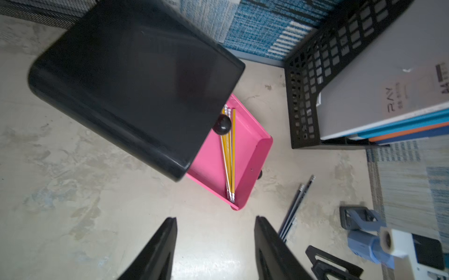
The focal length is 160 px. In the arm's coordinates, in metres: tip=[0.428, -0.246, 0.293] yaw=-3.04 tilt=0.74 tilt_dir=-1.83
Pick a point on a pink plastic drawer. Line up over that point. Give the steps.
Pink plastic drawer: pixel (253, 139)
Where the gripper would land: (182, 187)
Offset right in the image ≈ 0.163 m
Offset up in the image ≈ 0.104 m
Image right, in the arm's axes = (cos(yaw), sin(yaw)) = (cos(-3.04), sin(-3.04)) = (-0.995, -0.101)
Image up, in the arm's axes = (-sin(yaw), cos(yaw)) = (0.101, -0.995)
Move = offset right × image right + offset up × image up = 0.163 × (-0.995, -0.101) + 0.104 × (0.101, -0.995) = (-0.152, -0.120) m
New position = tip + move = (0.428, -0.246) + (-0.152, -0.120) = (0.276, -0.366) m
Length of the move = √((-0.152)² + (-0.120)²) = 0.194 m
Lined up already (within 0.02 m)? 0.194 ≥ 0.02, so no
